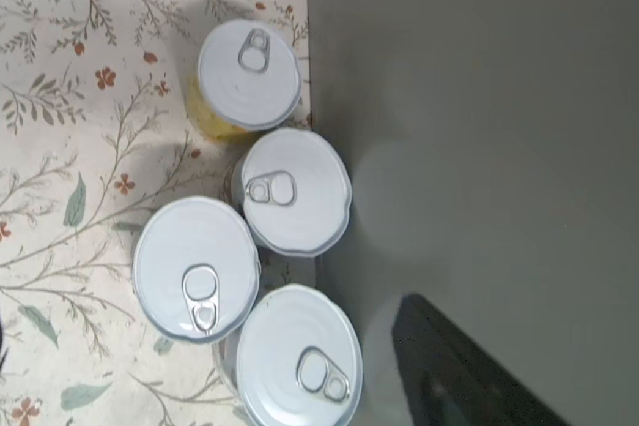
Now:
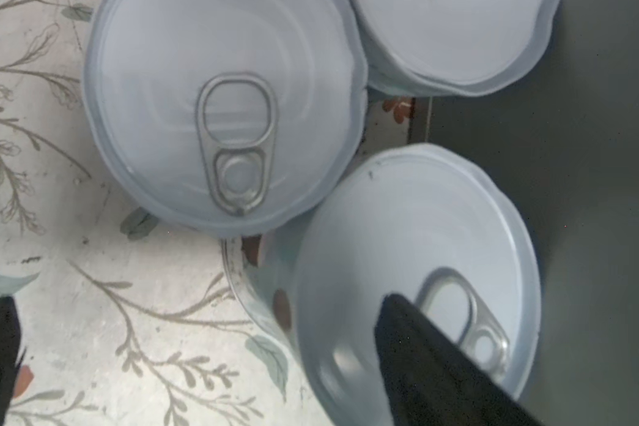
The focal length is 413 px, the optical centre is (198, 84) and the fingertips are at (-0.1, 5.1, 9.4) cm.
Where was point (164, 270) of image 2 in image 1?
[181, 371]
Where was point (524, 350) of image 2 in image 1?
[358, 384]
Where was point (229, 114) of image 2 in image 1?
[197, 283]
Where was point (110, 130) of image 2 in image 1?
[145, 301]
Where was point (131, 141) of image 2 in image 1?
[155, 301]
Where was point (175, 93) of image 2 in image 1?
[172, 275]
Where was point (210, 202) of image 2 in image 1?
[192, 328]
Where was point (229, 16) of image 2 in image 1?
[192, 238]
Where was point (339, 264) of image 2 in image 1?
[255, 352]
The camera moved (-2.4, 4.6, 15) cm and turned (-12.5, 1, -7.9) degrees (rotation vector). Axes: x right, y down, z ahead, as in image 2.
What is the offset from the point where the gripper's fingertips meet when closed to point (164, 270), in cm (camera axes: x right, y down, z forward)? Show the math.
In image 1: (181, 371)
Lens distortion: small, but non-square pixels can throw off triangulation
Estimated depth ~ 15.5 cm
Right of the camera ~ -1.3 cm
Down from the camera ~ 6.5 cm
From the fingertips = (right, down, depth) - fingertips = (-1.3, 6.5, 15.5) - (-0.1, 5.1, 9.4) = (-1.2, 1.4, 6.1) cm
Is that point where the fingertips would close? no
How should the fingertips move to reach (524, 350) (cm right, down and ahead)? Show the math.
In image 1: (358, 384)
Lens distortion: small
Corrected for the turn = (358, 384) rotated by (12.5, -1, 7.9) degrees = (299, 278)
Shift in x = 299 - 524 = -225 px
Pixels from centre = 299 - 198 = 101 px
Depth = (focal length * move right - pixels from centre * move ahead) / shift = (413 * (-2.4) - 101 * 15) / (-225) = (-991.2 - 1515) / (-225) = -2506.2 / (-225) = 11.1 cm
Right of the camera ~ 8.8 cm
Down from the camera ~ 6.7 cm
From the fingertips = (right, down, depth) - fingertips = (8.8, 6.7, 11.1) - (-0.1, 5.1, 9.4) = (8.9, 1.6, 1.7) cm
Is that point where the fingertips would close? no
